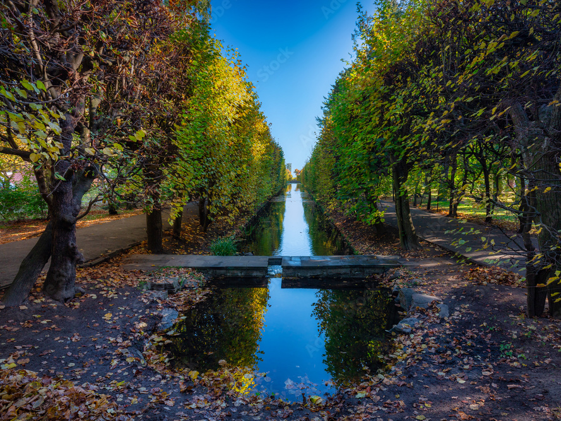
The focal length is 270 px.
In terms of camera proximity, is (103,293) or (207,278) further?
(207,278)

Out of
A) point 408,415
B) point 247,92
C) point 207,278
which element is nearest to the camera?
point 408,415

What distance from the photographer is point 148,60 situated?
24.9 feet

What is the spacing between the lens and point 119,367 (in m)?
4.71

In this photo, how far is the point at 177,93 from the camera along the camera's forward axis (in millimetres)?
9714

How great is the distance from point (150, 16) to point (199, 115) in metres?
3.36

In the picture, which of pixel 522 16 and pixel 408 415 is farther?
pixel 522 16

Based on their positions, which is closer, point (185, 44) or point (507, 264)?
point (507, 264)

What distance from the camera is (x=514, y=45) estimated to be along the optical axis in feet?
17.3

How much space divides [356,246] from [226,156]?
7768 millimetres

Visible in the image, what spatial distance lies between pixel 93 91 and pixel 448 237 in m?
14.7

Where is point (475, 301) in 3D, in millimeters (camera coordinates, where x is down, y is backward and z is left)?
(2163, -6192, -4649)

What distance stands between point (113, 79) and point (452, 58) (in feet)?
30.3

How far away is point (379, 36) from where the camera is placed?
983 cm

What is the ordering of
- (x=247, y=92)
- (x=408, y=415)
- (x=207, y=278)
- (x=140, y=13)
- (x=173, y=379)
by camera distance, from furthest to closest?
(x=247, y=92) → (x=207, y=278) → (x=140, y=13) → (x=173, y=379) → (x=408, y=415)

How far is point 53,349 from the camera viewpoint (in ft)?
15.8

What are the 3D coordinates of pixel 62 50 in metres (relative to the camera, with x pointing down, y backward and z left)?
(-2.98, -5.21, 4.06)

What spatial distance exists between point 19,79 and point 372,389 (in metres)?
9.29

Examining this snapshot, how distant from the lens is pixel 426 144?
9844 mm

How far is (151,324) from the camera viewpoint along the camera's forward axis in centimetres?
644

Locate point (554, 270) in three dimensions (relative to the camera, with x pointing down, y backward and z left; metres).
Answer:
(1.04, -4.47, -4.78)

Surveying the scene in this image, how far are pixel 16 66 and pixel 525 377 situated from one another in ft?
36.2

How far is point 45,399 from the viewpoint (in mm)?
3167
